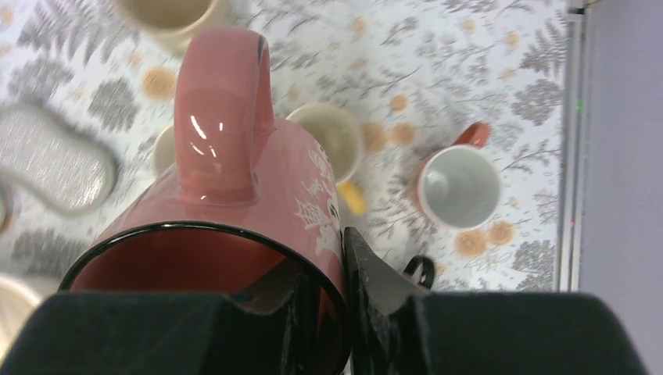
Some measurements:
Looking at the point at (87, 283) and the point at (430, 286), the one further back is the point at (430, 286).
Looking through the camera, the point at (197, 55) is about 81 mm away.
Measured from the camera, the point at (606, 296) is 440 mm away.
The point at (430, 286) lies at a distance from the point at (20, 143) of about 483 mm.
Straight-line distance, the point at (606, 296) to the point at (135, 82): 656 mm.
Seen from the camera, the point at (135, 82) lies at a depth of 402 mm.
